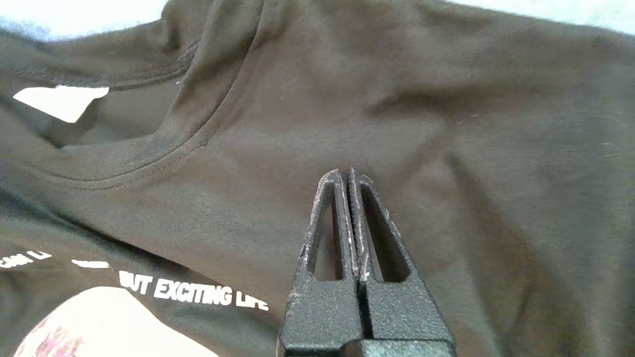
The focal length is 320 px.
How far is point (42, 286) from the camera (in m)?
0.176
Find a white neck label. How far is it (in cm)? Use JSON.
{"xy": [61, 102], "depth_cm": 15.8}
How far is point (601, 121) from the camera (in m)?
0.119
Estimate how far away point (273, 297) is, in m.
0.141
